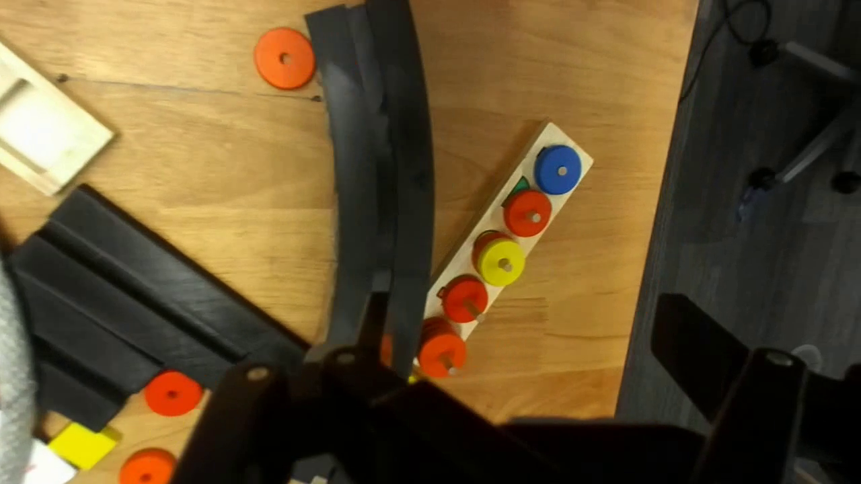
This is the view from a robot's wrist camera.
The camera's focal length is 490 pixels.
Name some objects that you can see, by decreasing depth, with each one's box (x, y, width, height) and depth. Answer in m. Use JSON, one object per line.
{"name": "wooden peg board", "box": [424, 120, 169, 220], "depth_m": 0.384}
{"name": "red disc", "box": [441, 275, 47, 48], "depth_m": 0.381}
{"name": "red disc", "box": [472, 231, 39, 35], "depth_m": 0.378}
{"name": "red disc", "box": [503, 190, 49, 47], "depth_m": 0.375}
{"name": "blue disc", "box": [534, 145, 48, 50], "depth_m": 0.373}
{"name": "yellow disc", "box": [477, 239, 48, 47], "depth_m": 0.369}
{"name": "orange disc", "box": [418, 317, 48, 61], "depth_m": 0.367}
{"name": "orange disc", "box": [144, 370, 59, 46], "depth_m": 0.353}
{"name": "yellow block", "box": [48, 422, 73, 48], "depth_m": 0.340}
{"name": "black grooved track", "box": [9, 186, 299, 245], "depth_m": 0.320}
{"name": "orange disc", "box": [254, 28, 61, 61], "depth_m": 0.314}
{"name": "black grooved track", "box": [306, 0, 128, 378], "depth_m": 0.295}
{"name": "wooden peg board", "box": [0, 43, 114, 152], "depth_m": 0.292}

